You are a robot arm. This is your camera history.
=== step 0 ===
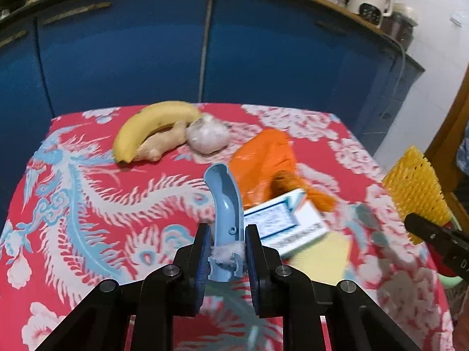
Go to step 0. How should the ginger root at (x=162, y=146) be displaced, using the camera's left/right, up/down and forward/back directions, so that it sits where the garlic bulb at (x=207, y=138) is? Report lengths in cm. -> right 5.3 centimetres; up 1.0 centimetres; forward 0.4 centimetres
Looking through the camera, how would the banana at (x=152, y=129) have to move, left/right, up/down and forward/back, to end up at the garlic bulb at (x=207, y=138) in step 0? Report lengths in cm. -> right 7.6 centimetres; down 1.7 centimetres; back 1.6 centimetres
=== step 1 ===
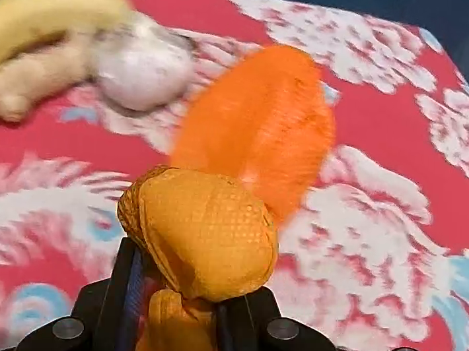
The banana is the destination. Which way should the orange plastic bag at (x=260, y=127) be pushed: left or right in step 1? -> left
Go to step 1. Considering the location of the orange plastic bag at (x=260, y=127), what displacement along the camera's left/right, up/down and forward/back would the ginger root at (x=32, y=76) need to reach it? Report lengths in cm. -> right 11.2 centimetres; down 2.8 centimetres; back 2.3 centimetres
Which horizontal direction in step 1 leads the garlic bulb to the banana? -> left
